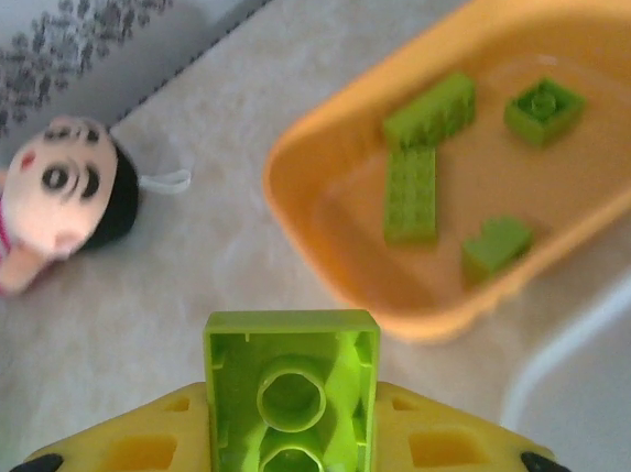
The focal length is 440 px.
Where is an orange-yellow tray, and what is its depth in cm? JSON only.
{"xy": [561, 29], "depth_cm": 28.7}
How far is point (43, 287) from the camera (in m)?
0.39
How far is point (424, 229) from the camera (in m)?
0.26
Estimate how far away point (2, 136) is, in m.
0.48
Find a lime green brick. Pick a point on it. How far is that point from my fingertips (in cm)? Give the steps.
Where the fingertips would meet: pixel (281, 409), depth: about 9.3 cm
Lime green brick: pixel (409, 207), depth: about 27.1 cm
Ahead = object depth - fingertip depth = 27.1 - 9.3 = 17.8 cm
Right of the fingertips: about 8.1 cm
Down from the fingertips: about -5.9 cm
Total distance = sqrt(ahead^2 + right^2 + down^2) = sqrt(17.8^2 + 8.1^2 + (-5.9)^2) = 20.4 cm
